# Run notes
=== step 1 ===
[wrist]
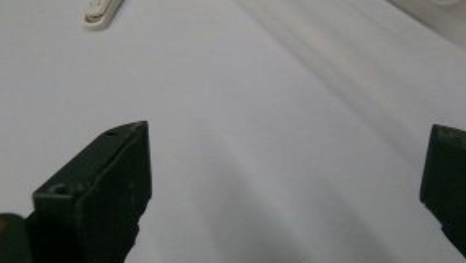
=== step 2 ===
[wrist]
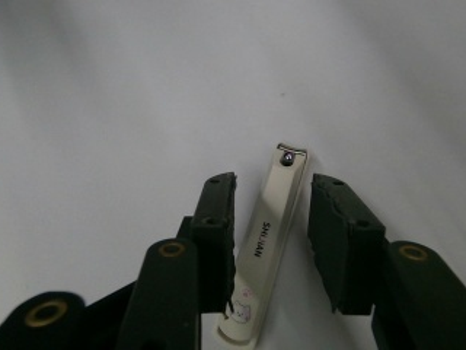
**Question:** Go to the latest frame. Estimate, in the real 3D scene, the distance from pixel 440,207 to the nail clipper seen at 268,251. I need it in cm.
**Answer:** 6.4 centimetres.

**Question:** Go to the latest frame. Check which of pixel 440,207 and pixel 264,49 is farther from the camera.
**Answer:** Pixel 264,49.

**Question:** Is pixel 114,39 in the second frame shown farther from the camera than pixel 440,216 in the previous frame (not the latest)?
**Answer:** Yes.

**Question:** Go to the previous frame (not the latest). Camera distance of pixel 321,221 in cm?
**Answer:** 13.0 centimetres.

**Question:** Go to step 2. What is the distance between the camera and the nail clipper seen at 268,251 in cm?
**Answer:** 10.6 centimetres.

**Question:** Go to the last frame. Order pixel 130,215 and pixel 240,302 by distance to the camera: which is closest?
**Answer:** Pixel 240,302.

